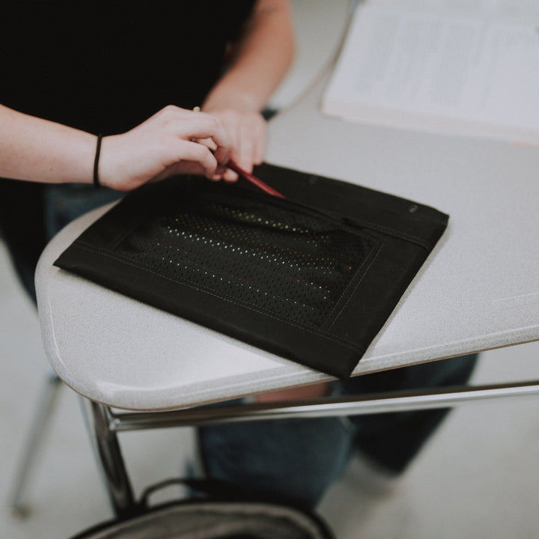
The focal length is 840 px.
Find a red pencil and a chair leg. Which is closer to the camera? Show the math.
Red pencil: pixel (253, 179), depth: about 77.6 cm
Chair leg: pixel (32, 447), depth: about 123.2 cm
Compare the depths: 77.6 < 123.2
Answer: red pencil
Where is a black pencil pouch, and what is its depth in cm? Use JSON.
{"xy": [264, 260], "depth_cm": 71.2}
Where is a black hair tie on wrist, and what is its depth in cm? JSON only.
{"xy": [96, 162], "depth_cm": 74.3}
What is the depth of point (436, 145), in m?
0.84
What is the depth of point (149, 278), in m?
0.69
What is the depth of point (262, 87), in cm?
92.7
